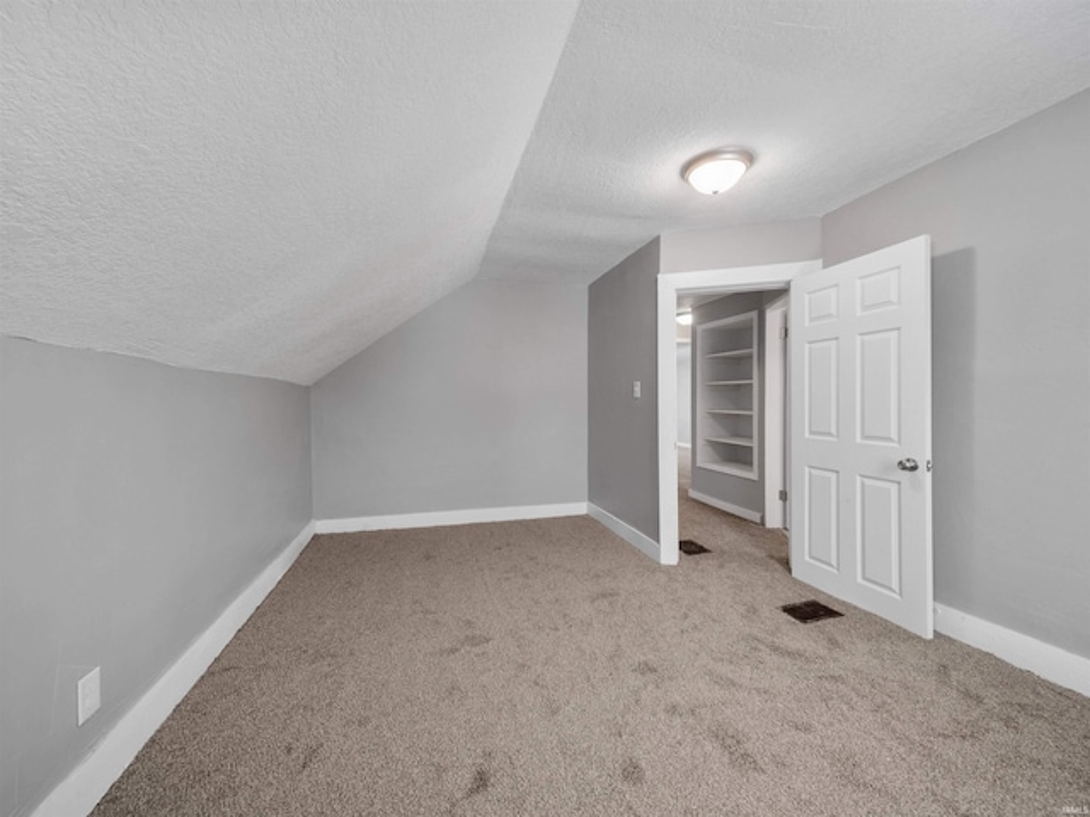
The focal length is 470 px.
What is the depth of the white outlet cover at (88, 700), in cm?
128.4
